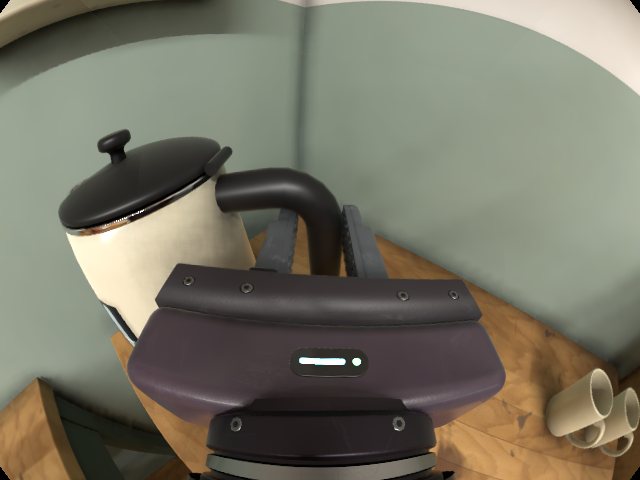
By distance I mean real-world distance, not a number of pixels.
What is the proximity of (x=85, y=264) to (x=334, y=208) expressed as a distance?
0.15m

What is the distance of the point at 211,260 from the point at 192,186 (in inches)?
1.71

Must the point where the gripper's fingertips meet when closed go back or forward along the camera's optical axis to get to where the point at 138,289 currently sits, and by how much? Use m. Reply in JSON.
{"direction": "back", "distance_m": 0.068}

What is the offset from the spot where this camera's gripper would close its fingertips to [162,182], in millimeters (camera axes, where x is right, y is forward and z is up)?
(-71, -75, 9)

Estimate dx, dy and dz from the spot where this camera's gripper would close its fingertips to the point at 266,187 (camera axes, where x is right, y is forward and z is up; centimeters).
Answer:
(-2.8, -4.4, 1.0)

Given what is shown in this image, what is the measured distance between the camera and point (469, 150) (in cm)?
28.7

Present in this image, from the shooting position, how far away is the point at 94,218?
2.75 inches

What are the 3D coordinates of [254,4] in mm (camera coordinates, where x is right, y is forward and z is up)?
(-103, 228, 370)

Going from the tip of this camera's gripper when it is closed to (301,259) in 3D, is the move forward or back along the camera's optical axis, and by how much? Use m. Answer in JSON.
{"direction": "forward", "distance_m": 0.247}

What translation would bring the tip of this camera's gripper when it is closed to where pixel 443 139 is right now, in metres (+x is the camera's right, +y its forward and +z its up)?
(0.189, 0.142, 0.137)

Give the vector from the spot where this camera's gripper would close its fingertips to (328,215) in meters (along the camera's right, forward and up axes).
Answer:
(0.005, -0.031, -0.004)

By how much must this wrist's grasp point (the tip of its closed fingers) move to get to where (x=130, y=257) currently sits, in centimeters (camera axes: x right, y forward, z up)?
(-8.9, -7.7, -2.6)

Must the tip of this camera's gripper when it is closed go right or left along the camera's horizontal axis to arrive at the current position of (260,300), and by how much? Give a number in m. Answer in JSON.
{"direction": "left", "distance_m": 0.018}

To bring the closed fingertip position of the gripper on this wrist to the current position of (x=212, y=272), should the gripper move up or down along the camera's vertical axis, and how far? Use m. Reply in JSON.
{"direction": "down", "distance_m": 0.028}

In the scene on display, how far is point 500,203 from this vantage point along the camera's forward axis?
0.953ft

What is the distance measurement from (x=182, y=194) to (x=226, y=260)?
0.170ft

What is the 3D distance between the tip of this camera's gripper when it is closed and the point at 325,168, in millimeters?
342

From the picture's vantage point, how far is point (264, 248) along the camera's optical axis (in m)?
0.11

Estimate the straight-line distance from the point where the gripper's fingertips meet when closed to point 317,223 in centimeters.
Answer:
3.0

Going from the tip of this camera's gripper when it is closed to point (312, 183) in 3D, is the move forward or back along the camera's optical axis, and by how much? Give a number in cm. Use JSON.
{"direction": "back", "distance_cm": 3.8}
